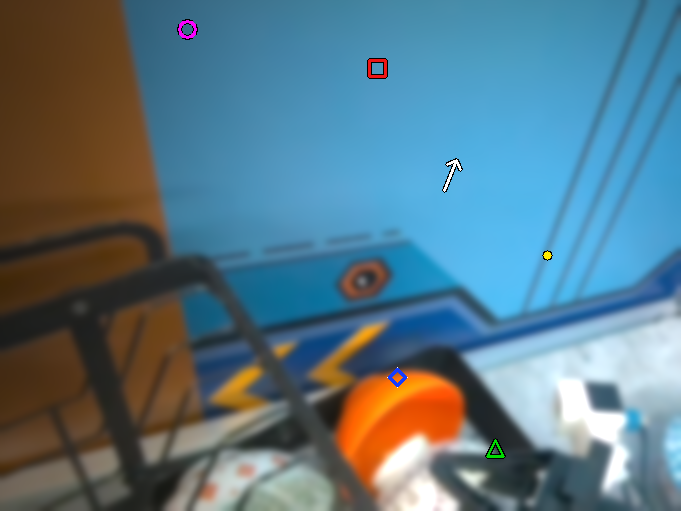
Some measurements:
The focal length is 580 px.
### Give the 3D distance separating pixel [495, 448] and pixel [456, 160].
About 226mm.

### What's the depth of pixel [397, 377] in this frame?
About 441mm.

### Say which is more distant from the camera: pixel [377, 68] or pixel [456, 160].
Pixel [456, 160].

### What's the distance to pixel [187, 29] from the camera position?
About 339mm.

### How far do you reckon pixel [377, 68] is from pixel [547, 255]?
About 272mm.

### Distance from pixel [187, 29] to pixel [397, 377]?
About 245mm.

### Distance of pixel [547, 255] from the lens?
About 554mm.

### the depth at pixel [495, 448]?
About 470mm.

